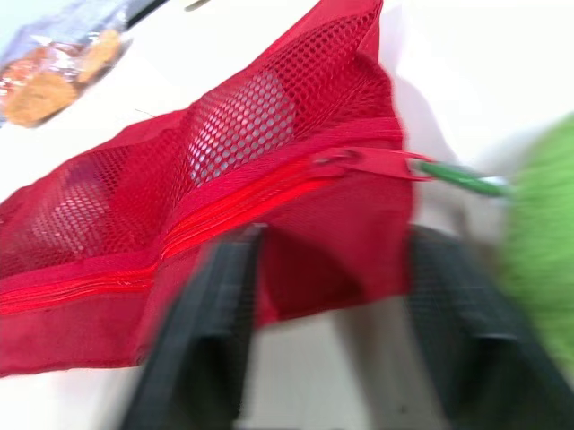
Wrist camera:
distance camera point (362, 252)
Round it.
9 centimeters.
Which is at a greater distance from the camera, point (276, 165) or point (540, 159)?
Point (276, 165).
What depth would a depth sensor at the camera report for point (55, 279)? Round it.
15 centimeters.
